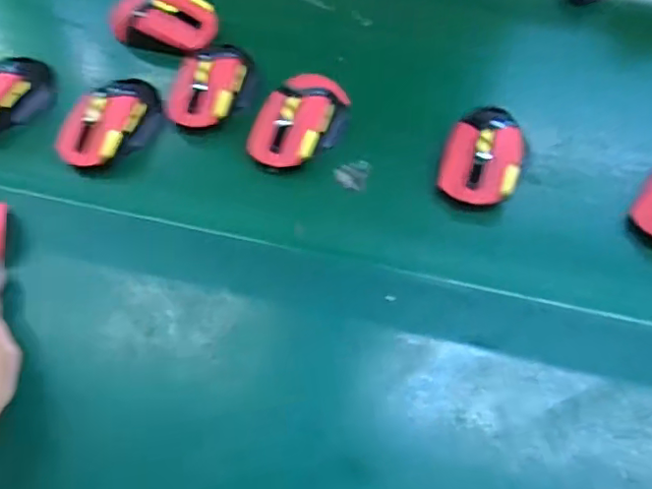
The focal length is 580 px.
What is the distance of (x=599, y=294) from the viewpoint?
18.28 inches

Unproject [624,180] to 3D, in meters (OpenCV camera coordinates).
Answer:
(0.264, -0.056, 0.519)

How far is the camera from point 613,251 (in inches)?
19.08

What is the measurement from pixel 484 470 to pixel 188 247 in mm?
287

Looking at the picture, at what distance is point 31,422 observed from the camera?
0.420m

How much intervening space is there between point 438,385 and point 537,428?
7.4 centimetres

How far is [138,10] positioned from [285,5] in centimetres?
16.1

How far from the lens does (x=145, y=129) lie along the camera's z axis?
0.584 metres

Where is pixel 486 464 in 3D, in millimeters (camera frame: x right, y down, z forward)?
(112, 153, 407)

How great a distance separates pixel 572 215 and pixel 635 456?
0.664ft

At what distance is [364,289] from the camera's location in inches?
18.80

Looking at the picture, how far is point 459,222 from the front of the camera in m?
0.520

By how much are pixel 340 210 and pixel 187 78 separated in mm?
203

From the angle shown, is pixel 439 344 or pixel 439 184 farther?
pixel 439 184

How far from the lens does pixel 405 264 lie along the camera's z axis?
49.4 cm

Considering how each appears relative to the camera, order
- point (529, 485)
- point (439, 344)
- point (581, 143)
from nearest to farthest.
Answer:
point (529, 485)
point (439, 344)
point (581, 143)

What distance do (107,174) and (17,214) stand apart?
8.7 centimetres

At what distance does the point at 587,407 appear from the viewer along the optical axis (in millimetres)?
414

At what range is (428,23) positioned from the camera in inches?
25.86

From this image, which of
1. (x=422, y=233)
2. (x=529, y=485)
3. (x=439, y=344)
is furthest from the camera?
(x=422, y=233)

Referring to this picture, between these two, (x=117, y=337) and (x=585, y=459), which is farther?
(x=117, y=337)

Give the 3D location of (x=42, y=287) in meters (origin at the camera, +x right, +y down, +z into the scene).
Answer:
(-0.232, 0.035, 0.477)

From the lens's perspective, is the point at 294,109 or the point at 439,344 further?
the point at 294,109
